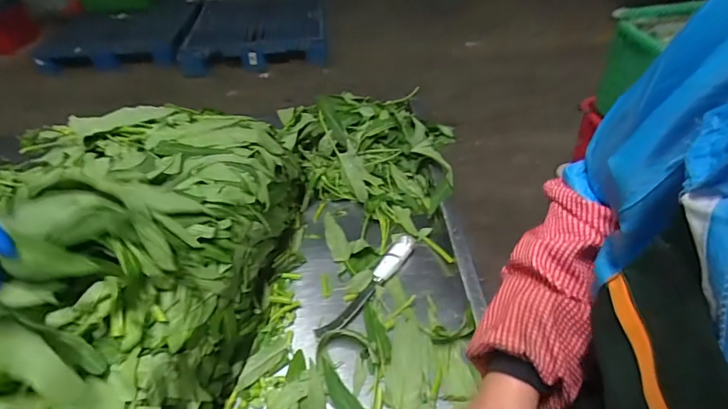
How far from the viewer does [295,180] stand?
699 millimetres

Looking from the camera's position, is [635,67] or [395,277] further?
[635,67]

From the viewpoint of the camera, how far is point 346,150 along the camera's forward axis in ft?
2.40

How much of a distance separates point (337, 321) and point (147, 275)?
9.83 inches

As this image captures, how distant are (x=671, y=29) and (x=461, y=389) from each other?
42.27 inches

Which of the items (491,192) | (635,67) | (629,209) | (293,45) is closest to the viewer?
(629,209)

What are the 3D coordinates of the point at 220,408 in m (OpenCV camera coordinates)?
(-0.165, 0.235, 0.490)

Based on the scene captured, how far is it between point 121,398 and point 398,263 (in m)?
0.37

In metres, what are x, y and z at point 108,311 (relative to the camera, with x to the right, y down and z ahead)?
(-0.252, 0.105, 0.418)

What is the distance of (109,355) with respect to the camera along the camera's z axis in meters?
0.40

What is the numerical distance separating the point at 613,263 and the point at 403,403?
0.30 m

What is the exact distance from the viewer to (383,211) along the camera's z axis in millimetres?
682

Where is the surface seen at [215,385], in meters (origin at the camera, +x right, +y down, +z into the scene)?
(-0.167, 0.204, 0.481)

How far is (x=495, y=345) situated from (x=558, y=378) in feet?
0.16

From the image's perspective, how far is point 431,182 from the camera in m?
0.73

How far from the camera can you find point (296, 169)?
0.68 metres

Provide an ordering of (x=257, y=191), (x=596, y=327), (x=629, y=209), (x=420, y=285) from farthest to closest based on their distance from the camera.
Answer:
(x=420, y=285)
(x=257, y=191)
(x=596, y=327)
(x=629, y=209)

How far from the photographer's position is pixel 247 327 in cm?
54.0

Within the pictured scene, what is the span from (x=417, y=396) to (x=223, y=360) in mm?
231

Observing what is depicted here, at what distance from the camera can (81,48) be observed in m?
2.19

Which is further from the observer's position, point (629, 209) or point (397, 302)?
point (397, 302)

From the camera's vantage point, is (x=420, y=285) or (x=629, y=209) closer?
(x=629, y=209)

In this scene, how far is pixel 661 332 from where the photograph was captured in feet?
0.77
